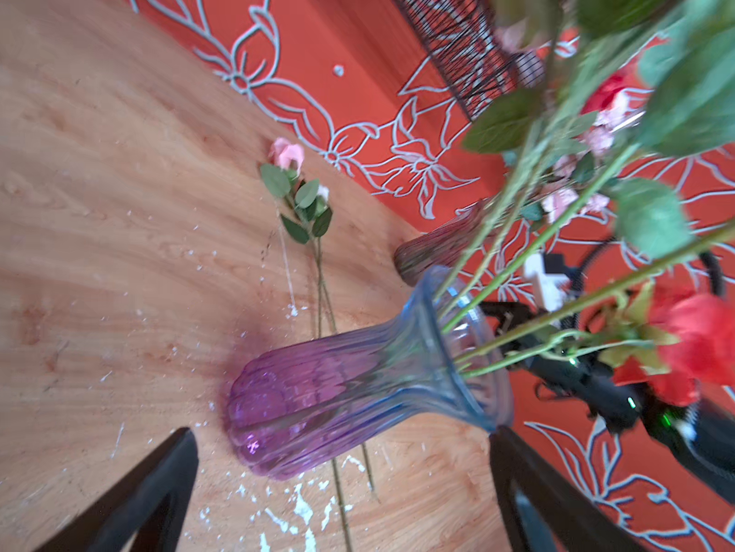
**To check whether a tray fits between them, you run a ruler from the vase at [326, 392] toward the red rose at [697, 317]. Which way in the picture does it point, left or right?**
Right.

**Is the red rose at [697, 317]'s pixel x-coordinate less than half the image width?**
No.

